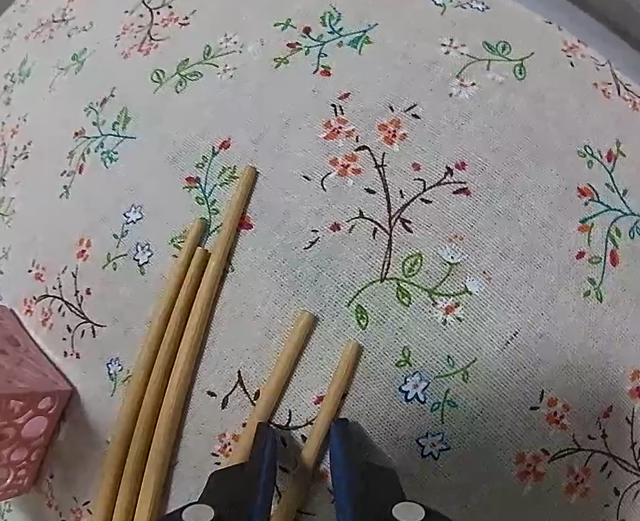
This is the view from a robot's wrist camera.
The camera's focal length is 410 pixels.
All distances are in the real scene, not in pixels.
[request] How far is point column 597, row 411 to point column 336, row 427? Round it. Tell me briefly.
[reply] Estimated: 8 cm.
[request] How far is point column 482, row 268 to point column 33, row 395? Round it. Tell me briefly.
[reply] Estimated: 16 cm.
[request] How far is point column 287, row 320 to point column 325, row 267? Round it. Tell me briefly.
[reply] Estimated: 2 cm.
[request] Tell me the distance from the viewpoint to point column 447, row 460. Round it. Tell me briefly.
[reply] 11 cm or so.
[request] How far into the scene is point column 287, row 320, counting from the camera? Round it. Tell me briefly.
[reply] Point column 287, row 320 sits about 13 cm away.
